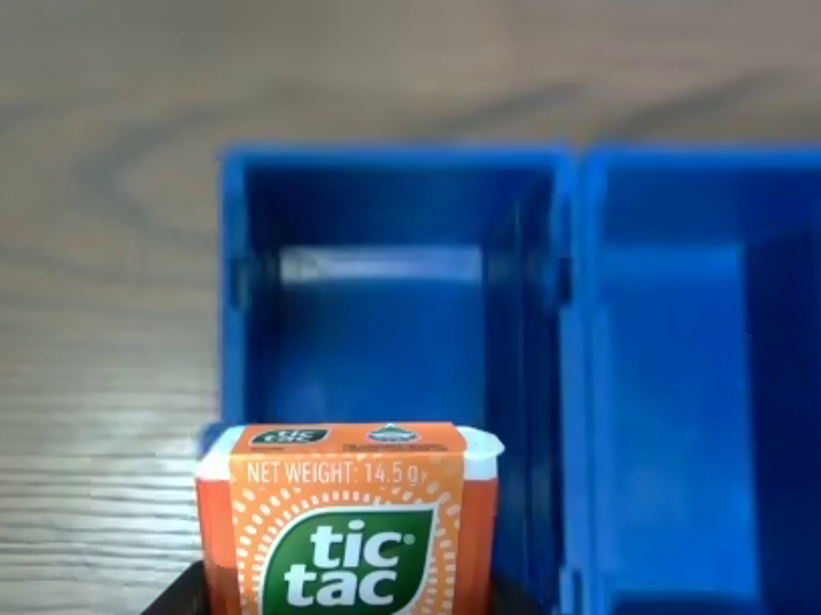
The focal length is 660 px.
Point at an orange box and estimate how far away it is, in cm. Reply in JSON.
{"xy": [345, 507], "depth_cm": 7.5}
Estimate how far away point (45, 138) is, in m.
0.269
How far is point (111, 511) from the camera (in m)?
0.255
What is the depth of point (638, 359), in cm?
25.4
